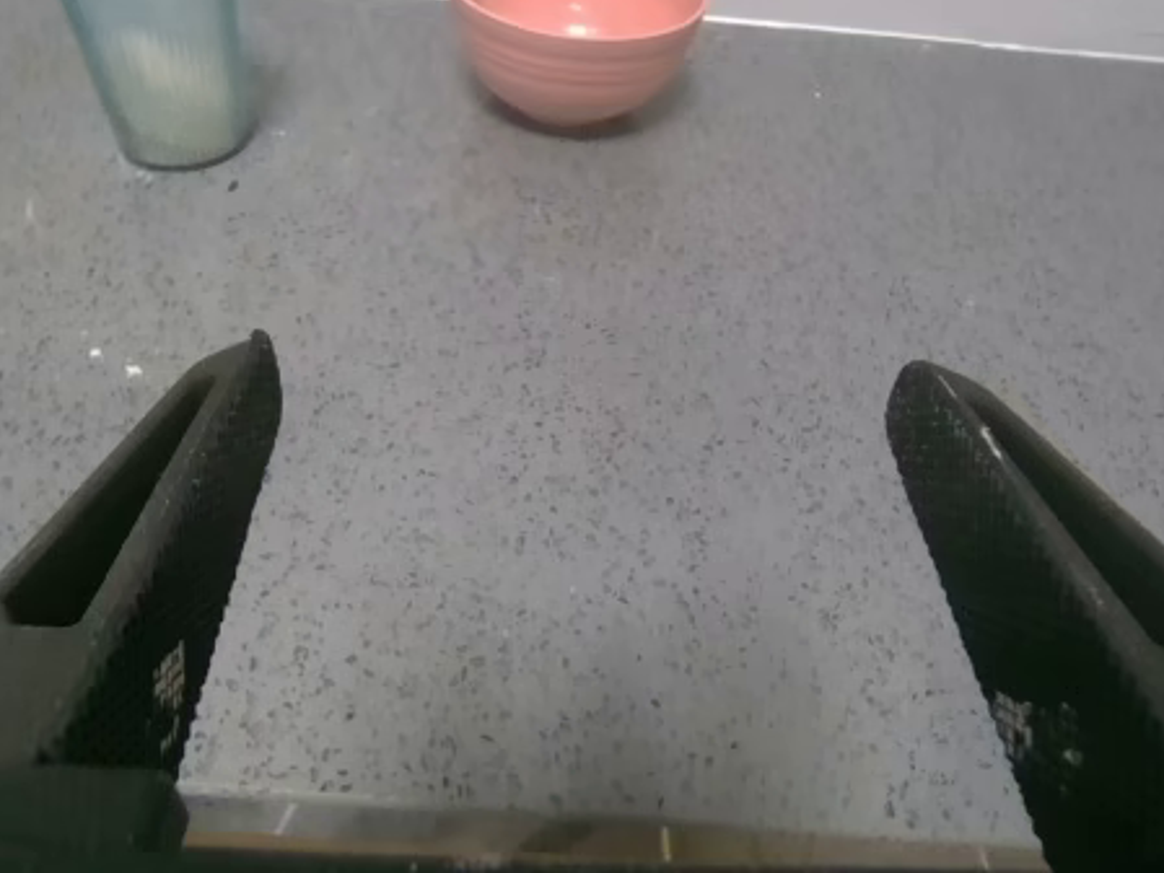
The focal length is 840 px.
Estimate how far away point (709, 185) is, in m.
0.466
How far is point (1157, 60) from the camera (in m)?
0.614
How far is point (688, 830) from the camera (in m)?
0.242
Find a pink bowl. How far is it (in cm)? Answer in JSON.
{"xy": [579, 9], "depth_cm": 52.6}
